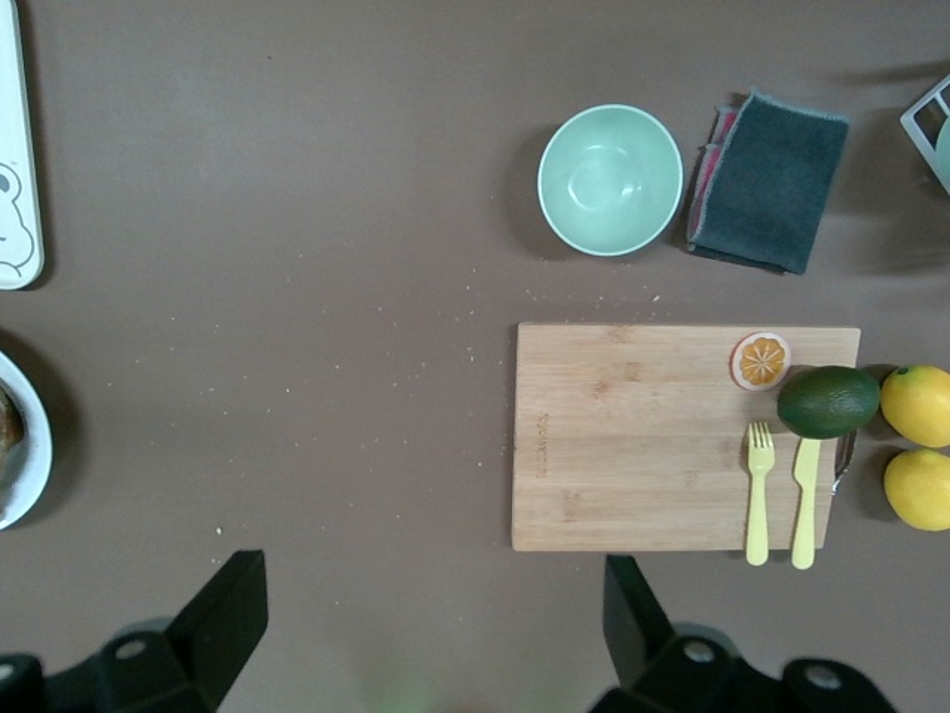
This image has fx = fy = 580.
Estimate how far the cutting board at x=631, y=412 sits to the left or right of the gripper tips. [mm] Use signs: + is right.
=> 163
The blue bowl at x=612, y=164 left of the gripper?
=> No.
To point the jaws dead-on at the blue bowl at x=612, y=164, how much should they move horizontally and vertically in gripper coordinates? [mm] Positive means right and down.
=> [131, -189]
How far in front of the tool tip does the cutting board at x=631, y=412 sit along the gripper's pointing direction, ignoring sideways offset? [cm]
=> 39.0
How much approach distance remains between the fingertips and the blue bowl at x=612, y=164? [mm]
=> 360
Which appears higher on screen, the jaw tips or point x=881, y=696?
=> The jaw tips.
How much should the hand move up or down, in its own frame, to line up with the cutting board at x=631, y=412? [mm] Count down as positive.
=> 37
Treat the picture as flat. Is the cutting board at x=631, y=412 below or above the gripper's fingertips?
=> Above.
